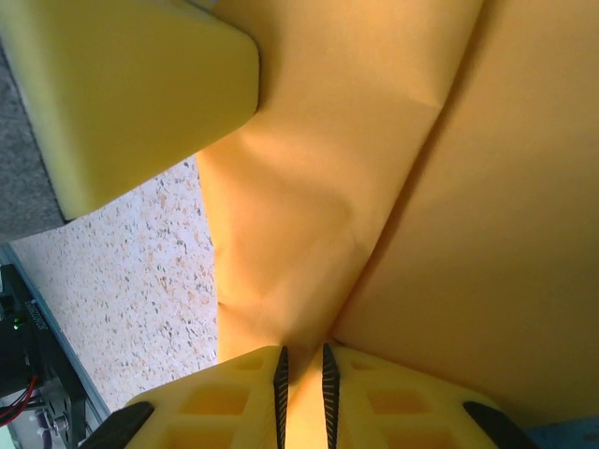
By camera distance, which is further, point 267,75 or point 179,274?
point 179,274

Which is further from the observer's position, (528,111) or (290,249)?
(290,249)

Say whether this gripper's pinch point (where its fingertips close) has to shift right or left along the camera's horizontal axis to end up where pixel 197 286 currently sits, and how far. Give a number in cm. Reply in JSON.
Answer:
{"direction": "left", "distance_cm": 3.9}

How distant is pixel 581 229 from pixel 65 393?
12.78 inches

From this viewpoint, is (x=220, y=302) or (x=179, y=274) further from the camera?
(x=179, y=274)

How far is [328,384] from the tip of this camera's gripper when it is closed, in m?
0.015

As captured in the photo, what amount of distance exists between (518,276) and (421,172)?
0.082 feet

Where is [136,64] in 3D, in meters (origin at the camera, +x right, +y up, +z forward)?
(-0.023, 0.023, 0.051)

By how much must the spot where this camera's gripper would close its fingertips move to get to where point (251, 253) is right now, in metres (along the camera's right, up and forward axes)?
(-0.014, 0.028, 0.002)

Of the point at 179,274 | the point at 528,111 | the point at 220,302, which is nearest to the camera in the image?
the point at 528,111

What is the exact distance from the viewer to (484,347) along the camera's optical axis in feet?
0.224

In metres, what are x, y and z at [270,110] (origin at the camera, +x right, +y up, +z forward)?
(-0.007, 0.026, 0.082)

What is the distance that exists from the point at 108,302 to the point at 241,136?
0.157 m

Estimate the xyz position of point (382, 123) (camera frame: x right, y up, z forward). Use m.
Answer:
(0.015, 0.020, 0.069)

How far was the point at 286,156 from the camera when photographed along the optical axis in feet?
0.269

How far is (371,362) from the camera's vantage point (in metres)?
0.079

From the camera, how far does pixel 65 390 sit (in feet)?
0.876

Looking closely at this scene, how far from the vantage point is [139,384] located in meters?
0.189

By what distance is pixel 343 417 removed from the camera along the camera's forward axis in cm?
6.1

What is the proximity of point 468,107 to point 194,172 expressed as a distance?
0.290ft

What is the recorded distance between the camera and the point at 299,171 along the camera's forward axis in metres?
0.081

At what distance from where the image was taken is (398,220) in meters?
0.074

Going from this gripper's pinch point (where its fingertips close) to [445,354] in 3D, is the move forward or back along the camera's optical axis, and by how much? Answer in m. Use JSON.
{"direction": "back", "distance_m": 0.019}

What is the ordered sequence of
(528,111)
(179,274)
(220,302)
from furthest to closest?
(179,274) > (220,302) > (528,111)

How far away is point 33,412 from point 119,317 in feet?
0.851

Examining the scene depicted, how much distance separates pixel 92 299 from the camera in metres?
0.219

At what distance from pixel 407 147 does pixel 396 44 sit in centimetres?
1.8
